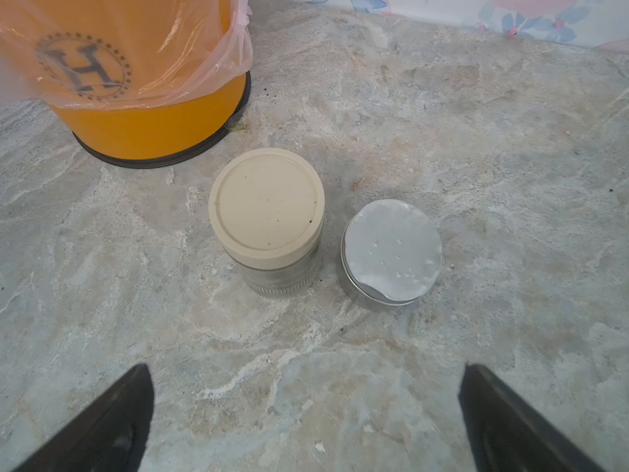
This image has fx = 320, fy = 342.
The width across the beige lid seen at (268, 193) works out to 7.8cm.
